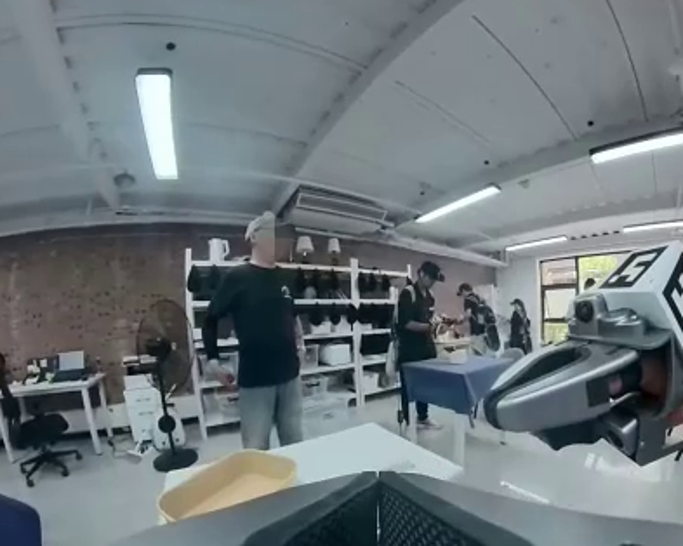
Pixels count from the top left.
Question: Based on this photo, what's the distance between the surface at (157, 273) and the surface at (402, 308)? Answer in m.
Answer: About 3.08 m

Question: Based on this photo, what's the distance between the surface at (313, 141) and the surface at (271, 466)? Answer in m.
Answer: About 2.74 m

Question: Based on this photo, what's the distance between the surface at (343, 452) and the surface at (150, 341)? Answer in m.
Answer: About 2.42 m

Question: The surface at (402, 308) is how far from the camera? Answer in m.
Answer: About 2.42 m

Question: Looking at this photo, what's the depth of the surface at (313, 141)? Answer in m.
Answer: About 2.55 m

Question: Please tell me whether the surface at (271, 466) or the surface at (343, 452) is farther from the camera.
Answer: The surface at (343, 452)

